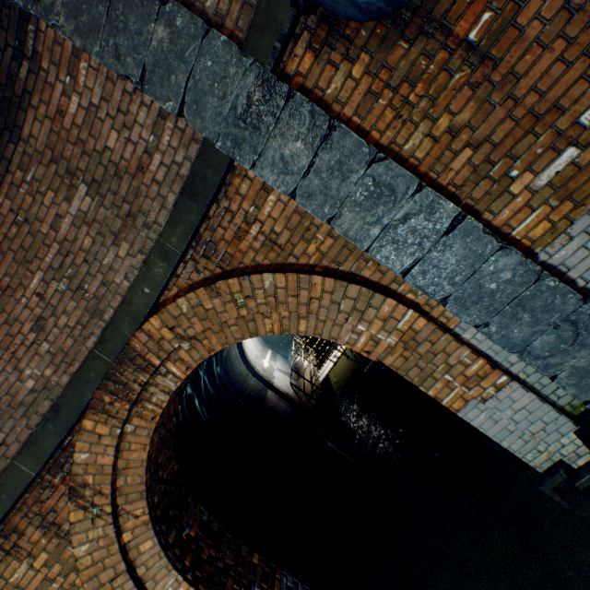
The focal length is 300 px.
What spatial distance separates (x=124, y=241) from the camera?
301cm

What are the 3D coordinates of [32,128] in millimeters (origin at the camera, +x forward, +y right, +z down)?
(2875, -2556, -1622)

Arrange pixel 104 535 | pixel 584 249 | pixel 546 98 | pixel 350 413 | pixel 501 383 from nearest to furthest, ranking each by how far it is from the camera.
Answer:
1. pixel 546 98
2. pixel 584 249
3. pixel 501 383
4. pixel 104 535
5. pixel 350 413

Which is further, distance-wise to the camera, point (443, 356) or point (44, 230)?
point (44, 230)

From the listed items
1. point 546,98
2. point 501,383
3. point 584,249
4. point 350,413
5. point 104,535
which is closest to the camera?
point 546,98

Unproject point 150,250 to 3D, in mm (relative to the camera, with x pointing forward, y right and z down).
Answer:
(3006, -1470, -456)

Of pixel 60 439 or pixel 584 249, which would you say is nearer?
pixel 584 249

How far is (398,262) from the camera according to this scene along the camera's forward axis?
245 cm

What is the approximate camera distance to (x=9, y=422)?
124 inches

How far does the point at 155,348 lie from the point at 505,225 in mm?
3366

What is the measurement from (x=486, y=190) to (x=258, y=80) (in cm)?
191

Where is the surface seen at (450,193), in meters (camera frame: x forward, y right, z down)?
(2.34, 1.23, -0.81)

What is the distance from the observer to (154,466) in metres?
3.45

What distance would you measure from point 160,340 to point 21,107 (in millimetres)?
2601

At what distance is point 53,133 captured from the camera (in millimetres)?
2855

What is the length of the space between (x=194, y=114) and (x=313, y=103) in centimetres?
97

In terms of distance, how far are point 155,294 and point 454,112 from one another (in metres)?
3.00

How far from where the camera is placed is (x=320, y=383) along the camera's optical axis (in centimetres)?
1066

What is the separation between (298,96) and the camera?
2.17 m

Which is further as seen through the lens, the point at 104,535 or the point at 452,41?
the point at 104,535

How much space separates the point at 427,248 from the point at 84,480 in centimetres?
403

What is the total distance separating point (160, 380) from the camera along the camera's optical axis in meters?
3.22

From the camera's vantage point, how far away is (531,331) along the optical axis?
2.41 metres
